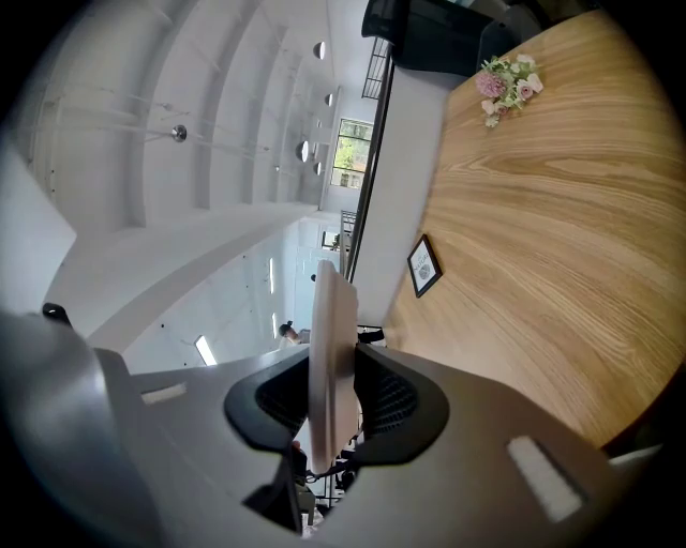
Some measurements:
How far is point (472, 319) from me, looking through this camera in centimeters? Leave out the unit. Answer: 32
Depth of point (292, 258) from the viewer in centimeters? Leave out the unit. Answer: 549
what depth is point (432, 275) at
I need it in centimeters. Leave out the unit. Answer: 50
Compute the norm of the vector from point (292, 258) to point (276, 308). I need it in centimeters. Leave out the unit. Answer: 230
As seen in the photo, which lies farther from the camera: point (221, 346) or point (274, 260)? Answer: point (274, 260)
How far off is point (462, 299) from whoever took this picture in centimeters? Leave out the unit. Answer: 36
